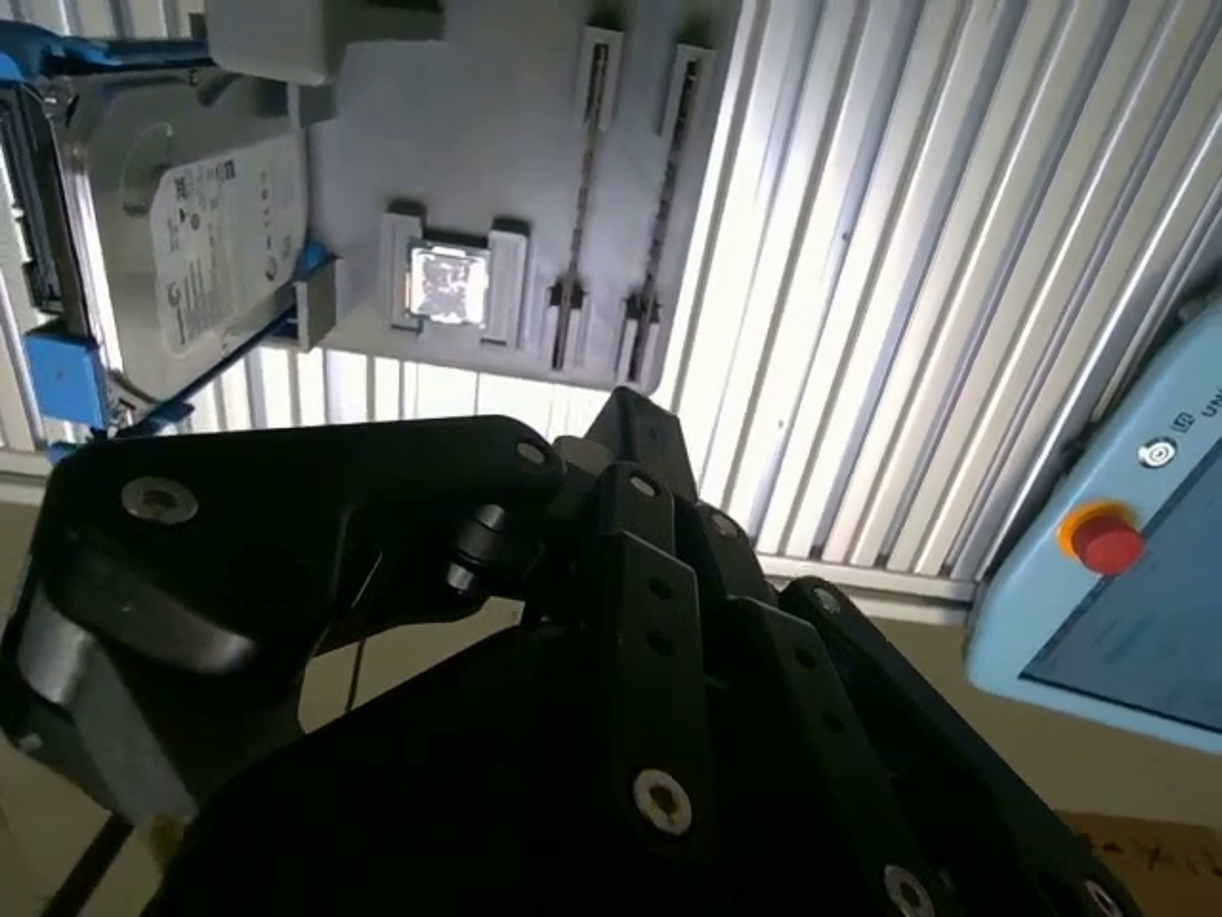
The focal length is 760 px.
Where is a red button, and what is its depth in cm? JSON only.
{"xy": [1110, 545], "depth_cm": 36.8}
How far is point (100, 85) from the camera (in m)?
0.194
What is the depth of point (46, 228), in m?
0.196
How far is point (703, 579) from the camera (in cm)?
11.1
